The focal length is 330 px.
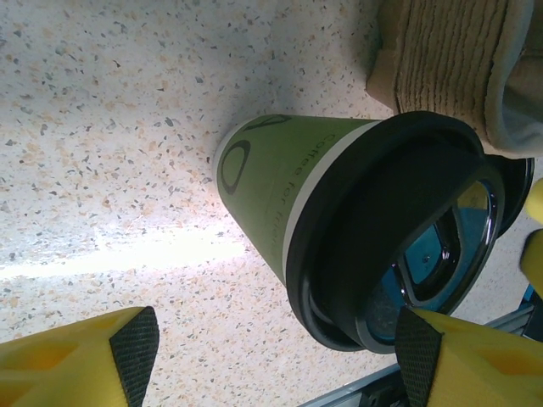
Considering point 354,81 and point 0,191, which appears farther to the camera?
point 354,81

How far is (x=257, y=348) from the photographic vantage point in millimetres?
258

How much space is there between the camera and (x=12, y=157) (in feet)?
0.461

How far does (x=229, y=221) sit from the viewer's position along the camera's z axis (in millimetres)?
206

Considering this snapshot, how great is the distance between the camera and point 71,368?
6.0cm

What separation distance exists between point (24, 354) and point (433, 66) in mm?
183

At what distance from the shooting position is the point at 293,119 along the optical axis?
0.496 ft

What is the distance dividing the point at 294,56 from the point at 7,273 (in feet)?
0.609

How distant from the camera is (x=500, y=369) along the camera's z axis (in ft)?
0.228

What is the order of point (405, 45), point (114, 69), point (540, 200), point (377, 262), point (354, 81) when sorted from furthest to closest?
point (354, 81) > point (405, 45) > point (114, 69) > point (540, 200) > point (377, 262)

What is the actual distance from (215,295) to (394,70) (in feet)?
0.570

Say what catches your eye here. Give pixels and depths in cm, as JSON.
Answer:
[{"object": "coffee cup", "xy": [280, 170], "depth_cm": 11.8}]

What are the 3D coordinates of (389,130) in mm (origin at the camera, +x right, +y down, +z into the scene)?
(33, -21, 93)

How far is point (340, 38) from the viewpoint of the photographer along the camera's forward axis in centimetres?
20.1

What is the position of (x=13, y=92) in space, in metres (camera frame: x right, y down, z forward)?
(-0.106, -0.045, 0.134)

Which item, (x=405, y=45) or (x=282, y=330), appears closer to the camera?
(x=405, y=45)

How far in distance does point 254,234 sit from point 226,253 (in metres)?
0.089

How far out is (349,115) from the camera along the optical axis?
22.5cm
